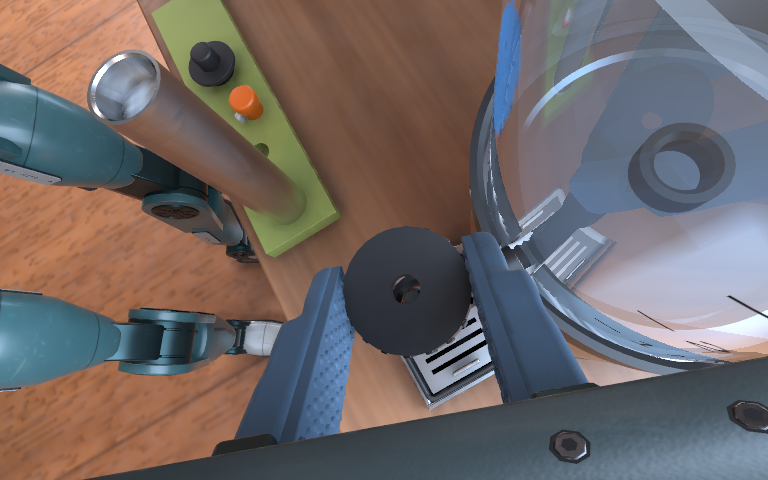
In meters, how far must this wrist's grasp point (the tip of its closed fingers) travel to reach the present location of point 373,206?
0.28

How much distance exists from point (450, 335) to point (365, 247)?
0.128 ft

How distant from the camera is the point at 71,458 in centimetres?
121.3

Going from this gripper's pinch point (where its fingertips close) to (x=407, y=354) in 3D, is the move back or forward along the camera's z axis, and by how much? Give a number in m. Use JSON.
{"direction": "back", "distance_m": 0.018}

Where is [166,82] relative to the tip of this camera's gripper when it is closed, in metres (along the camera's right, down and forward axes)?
(-0.123, -0.095, 0.078)

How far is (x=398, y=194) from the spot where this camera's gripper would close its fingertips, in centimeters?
28.5

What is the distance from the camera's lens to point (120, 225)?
134.8 cm

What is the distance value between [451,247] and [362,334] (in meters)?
0.04

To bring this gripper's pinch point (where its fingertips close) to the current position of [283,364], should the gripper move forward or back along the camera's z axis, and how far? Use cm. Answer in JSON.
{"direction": "back", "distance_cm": 4.5}

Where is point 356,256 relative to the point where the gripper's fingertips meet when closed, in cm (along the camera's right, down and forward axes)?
(-1.7, -0.7, -0.8)

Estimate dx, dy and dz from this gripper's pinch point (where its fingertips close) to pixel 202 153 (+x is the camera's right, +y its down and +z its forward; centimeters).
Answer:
(-12.1, -6.6, 12.0)

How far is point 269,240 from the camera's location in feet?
1.39

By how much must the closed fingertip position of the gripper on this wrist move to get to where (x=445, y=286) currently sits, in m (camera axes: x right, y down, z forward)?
(0.011, 0.002, -0.016)

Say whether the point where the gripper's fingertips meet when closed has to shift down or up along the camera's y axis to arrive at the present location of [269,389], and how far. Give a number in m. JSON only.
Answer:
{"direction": "down", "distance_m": 0.022}

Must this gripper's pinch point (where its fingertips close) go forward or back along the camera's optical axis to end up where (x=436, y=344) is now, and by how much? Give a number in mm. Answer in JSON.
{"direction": "back", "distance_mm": 19}

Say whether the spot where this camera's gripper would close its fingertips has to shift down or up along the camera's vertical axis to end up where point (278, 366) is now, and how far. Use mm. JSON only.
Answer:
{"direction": "down", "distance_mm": 19}

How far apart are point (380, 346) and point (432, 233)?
3.9cm

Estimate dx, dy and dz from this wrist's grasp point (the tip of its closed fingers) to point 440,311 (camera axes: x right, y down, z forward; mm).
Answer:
(9, 10, -17)

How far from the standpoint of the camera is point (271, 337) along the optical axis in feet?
3.67

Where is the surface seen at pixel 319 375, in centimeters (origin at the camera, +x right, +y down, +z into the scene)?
(-1.6, 3.3, 10.6)
